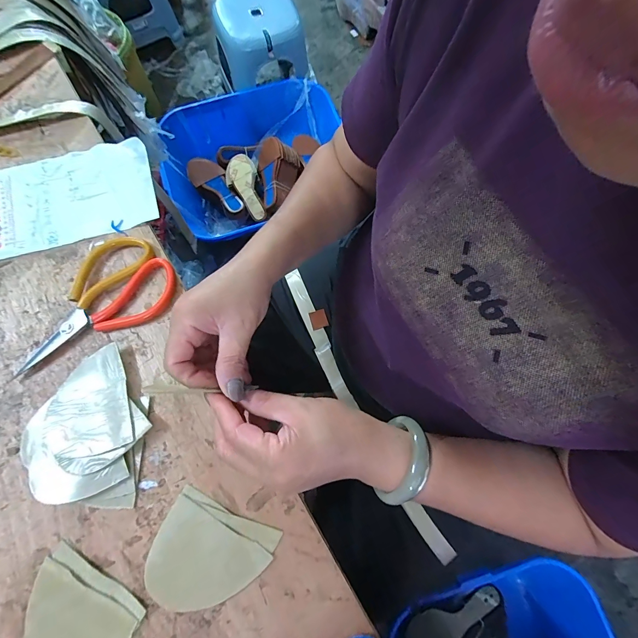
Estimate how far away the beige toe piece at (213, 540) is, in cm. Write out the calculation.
Edges: (218, 503), (165, 609)
Real size ≈ 11.0 cm
Size in pixels = √((218 - 165)² + (609 - 503)²) = 119 px
Focal length ≈ 330 px
Distance = focal length × real size / size in pixels = 330 × 11.0 / 119 = 30.5 cm
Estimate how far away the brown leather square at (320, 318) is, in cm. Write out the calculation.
Edges: (316, 310), (321, 328)
Real size ≈ 2.9 cm
Size in pixels = √((321 - 316)² + (328 - 310)²) = 19 px
Distance = focal length × real size / size in pixels = 330 × 2.9 / 19 = 50.4 cm
